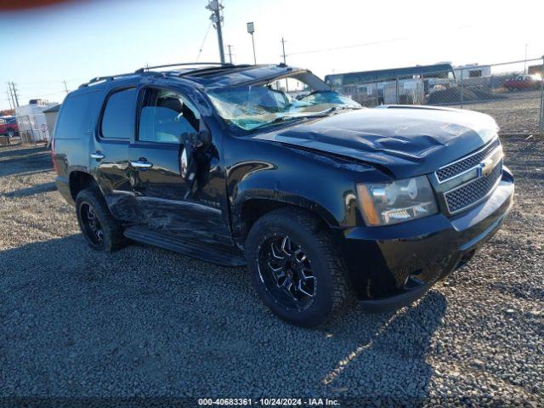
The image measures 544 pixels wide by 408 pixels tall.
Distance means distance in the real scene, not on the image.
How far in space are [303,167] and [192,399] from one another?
61.6 inches

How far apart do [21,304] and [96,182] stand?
1.58 m

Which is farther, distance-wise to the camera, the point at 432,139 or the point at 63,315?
the point at 63,315

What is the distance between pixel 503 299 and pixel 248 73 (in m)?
3.00

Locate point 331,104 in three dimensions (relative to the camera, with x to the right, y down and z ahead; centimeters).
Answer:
(60, -99, 456)

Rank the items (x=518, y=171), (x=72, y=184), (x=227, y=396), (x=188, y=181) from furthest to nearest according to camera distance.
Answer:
(x=518, y=171)
(x=72, y=184)
(x=188, y=181)
(x=227, y=396)

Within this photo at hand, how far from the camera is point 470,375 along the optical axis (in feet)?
8.61

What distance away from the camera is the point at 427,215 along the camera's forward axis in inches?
112

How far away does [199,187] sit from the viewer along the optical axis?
3793mm

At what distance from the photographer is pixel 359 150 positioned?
9.73 feet

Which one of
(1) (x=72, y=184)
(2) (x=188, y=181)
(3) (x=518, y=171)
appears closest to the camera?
(2) (x=188, y=181)

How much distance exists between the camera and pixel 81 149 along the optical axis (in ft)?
17.5

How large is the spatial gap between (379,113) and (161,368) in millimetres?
2698

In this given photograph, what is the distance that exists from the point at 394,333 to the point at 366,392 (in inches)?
26.4

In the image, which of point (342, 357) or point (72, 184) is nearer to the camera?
point (342, 357)

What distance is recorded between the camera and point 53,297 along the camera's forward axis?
4.37 meters

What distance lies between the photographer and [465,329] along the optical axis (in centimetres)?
309

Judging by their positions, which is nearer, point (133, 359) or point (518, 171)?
point (133, 359)

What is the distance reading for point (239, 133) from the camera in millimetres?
3576

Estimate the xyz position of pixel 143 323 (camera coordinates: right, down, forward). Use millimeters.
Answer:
(-1030, 955, 3666)

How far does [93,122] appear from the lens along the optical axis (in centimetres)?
519

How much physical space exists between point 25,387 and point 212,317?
1.35m

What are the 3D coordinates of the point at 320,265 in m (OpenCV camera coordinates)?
(0.31, 0.40, 2.98)
